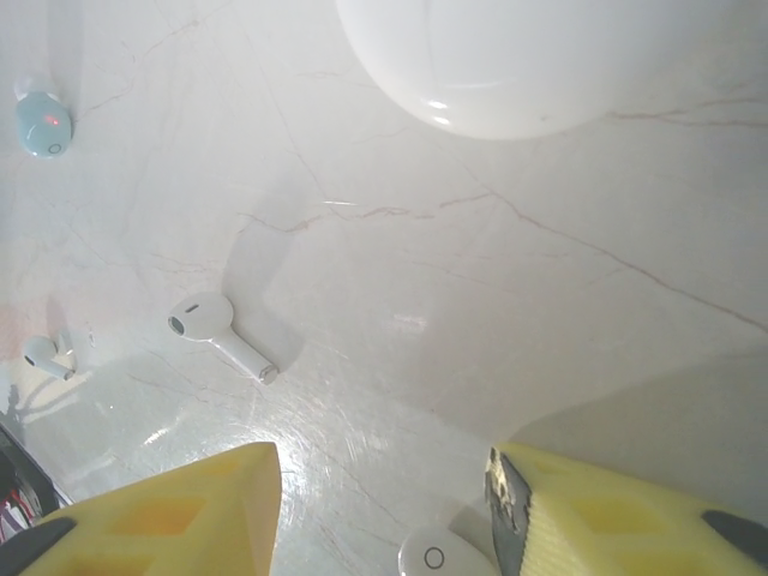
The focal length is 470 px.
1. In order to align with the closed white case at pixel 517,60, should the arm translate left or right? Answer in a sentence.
That's right.
